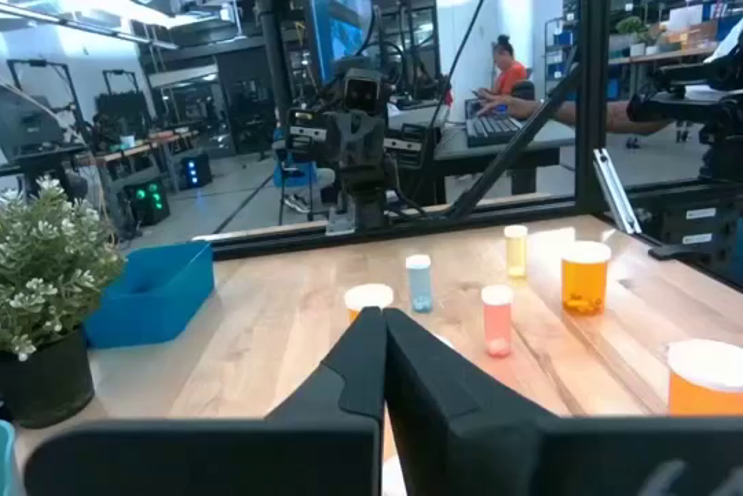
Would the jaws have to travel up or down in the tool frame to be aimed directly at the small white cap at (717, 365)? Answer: down
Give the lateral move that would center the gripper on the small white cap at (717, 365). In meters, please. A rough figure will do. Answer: right by 0.21
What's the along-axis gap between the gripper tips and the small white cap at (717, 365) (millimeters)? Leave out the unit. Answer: 121
